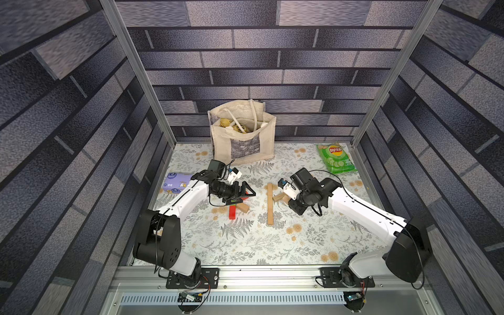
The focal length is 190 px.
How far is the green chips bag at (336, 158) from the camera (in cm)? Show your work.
Real size ~ 14.9 cm
Edge pixels: (325, 165), (346, 152)
Apparent size = sqrt((346 - 325)**2 + (165 - 152)**2) = 25 px
Distance = focal length * real size / apparent size = 190 * 14.9 / 25 = 113.2 cm
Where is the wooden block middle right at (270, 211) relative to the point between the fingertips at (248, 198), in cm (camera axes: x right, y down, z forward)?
10.6, 8.9, 10.2
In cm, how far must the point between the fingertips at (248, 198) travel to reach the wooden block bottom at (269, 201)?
18.1
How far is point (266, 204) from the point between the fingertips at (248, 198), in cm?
16.7
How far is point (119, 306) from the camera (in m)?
0.705
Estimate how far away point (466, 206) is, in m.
0.608
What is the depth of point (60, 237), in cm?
54.2
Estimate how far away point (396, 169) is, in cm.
90.5
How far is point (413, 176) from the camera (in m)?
0.813
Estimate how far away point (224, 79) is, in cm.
95.4
